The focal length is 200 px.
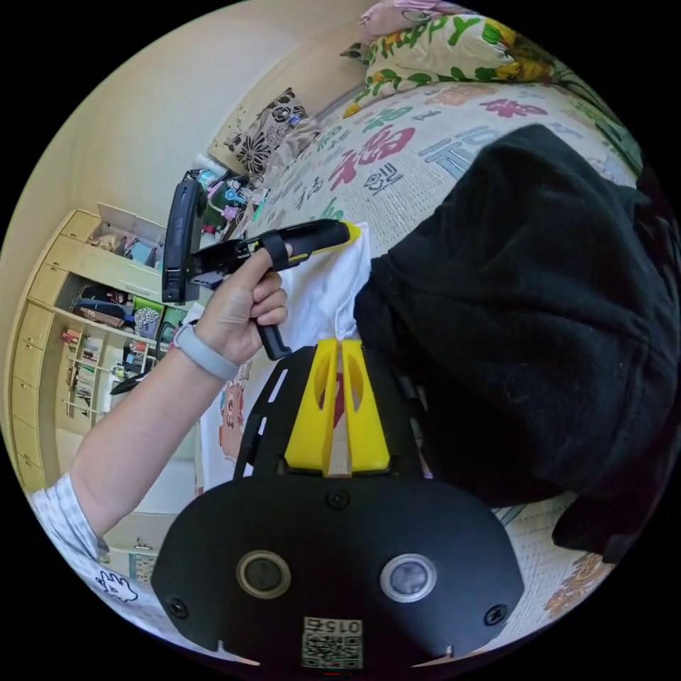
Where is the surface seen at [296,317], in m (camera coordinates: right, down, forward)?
(-0.068, -0.044, 0.297)

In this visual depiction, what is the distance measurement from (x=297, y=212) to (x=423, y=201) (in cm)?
39.5

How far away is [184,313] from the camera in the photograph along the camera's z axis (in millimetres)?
2064

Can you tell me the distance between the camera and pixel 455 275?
0.099 metres

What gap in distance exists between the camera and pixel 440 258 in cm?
12.4

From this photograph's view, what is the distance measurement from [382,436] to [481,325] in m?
0.059

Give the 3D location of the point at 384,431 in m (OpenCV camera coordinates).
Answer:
(0.016, 0.031, 0.068)

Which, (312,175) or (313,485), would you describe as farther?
(312,175)

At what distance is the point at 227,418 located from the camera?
43.9 cm

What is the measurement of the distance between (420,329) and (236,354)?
16.5cm

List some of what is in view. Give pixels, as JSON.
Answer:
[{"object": "black garment", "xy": [525, 305]}]

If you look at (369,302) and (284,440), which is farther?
(369,302)

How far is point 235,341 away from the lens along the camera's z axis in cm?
17.6

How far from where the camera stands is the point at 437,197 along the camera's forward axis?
18.0 cm

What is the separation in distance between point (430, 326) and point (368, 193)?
0.288 meters

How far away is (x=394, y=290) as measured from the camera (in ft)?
0.542

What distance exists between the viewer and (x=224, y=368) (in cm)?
16.4

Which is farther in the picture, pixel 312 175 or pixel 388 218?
pixel 312 175
